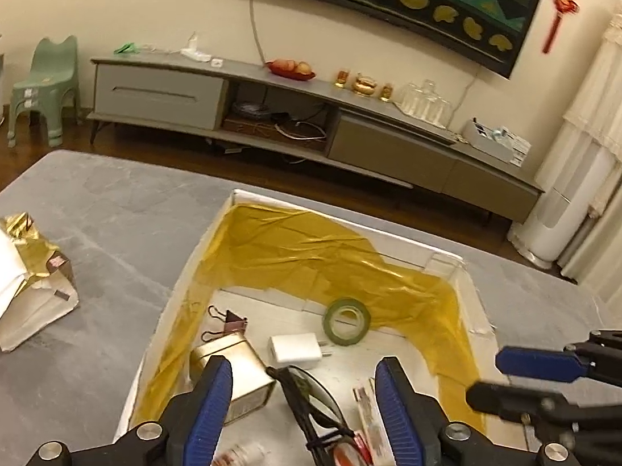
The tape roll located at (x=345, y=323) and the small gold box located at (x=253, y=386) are 135 mm apart.
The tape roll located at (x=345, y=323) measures 48 mm across.
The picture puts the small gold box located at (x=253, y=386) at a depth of 238 mm.
